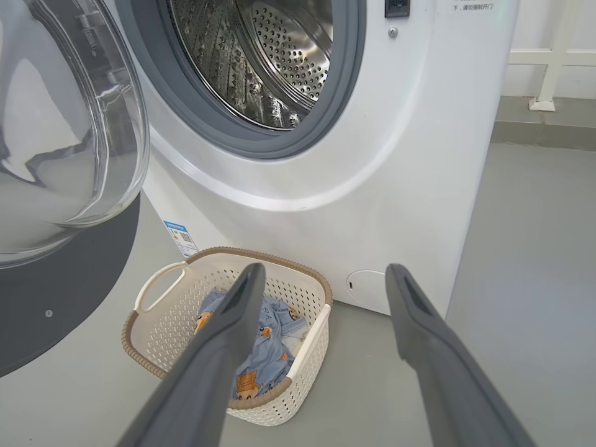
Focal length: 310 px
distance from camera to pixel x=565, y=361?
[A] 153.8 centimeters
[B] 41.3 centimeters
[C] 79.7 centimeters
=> [B]
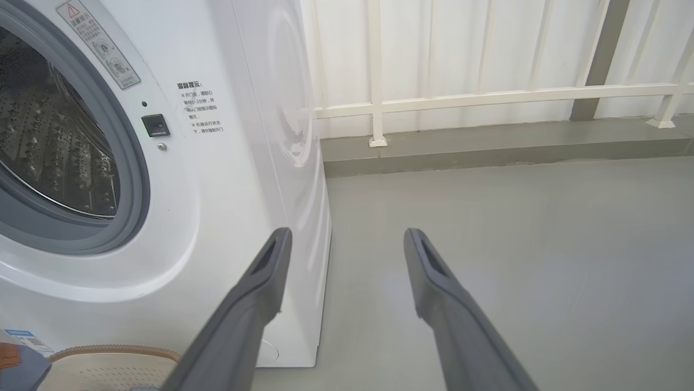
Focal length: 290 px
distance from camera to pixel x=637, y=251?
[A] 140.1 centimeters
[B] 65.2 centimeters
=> [B]
